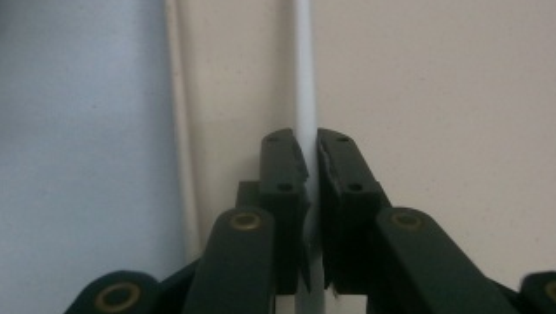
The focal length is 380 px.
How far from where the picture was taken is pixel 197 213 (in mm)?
103

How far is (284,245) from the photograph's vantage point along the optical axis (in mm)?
70

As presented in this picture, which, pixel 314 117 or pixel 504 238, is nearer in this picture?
pixel 314 117

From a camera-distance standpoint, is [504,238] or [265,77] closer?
[265,77]

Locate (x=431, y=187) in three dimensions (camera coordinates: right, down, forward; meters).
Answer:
(0.053, 0.010, 0.133)

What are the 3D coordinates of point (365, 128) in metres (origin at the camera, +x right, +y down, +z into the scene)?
(0.029, -0.010, 0.128)

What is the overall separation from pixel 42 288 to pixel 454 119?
14.2 cm

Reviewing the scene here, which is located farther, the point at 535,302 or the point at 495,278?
the point at 495,278

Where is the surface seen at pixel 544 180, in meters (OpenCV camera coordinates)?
(0.107, 0.009, 0.155)

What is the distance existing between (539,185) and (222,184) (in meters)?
0.128

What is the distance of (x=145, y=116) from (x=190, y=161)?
1.8 cm

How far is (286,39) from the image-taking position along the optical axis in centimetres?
12.5

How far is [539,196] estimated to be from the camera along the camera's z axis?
152 mm

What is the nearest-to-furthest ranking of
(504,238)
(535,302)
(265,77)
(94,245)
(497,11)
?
(535,302)
(94,245)
(265,77)
(504,238)
(497,11)

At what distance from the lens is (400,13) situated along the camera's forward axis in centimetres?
14.6

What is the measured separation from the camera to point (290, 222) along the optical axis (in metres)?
0.069

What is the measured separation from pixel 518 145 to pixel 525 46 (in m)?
0.050

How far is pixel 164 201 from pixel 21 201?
0.111 feet

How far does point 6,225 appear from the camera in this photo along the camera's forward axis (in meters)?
0.088

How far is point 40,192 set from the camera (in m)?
0.092

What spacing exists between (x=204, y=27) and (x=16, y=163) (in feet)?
0.210

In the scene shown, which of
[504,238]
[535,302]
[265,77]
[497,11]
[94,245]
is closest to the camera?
[535,302]

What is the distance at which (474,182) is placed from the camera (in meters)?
0.141
